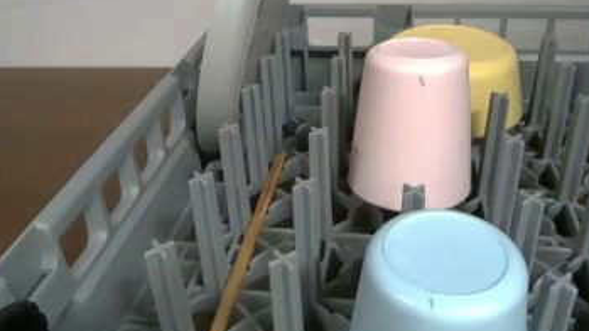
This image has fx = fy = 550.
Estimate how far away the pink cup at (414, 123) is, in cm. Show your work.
Actual size: about 6.4 cm
Edges: (355, 123), (470, 123)
Size in the image = 470 - 355 = 115 px
Distance from the camera = focal length * actual size / size in the image = 550 * 6.4 / 115 = 30.6 cm
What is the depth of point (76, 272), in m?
0.263
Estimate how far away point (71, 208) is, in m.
0.254
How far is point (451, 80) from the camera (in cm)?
29.2
